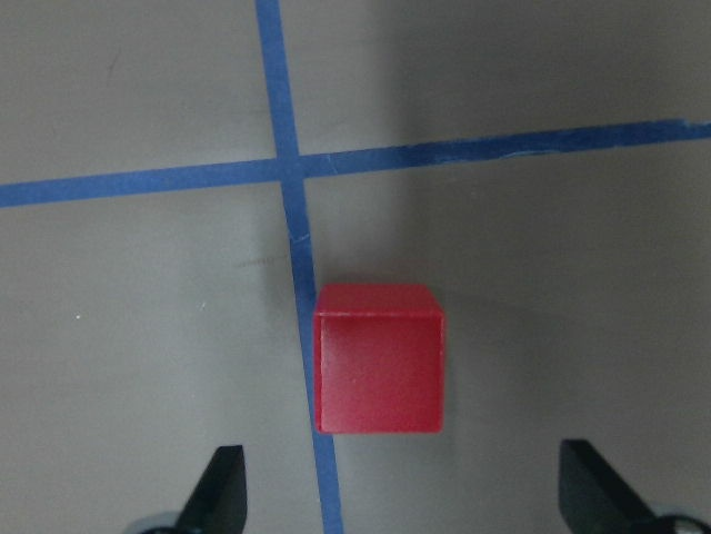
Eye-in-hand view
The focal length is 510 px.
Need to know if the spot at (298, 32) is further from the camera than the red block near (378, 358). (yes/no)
yes
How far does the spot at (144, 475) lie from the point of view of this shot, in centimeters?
roughly 24 centimeters
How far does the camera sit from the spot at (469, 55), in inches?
roughly 8 inches
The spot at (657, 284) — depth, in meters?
roughly 0.23 meters
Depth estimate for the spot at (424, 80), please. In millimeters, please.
roughly 211 millimeters
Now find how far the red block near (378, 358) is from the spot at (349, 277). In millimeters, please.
roughly 57 millimeters
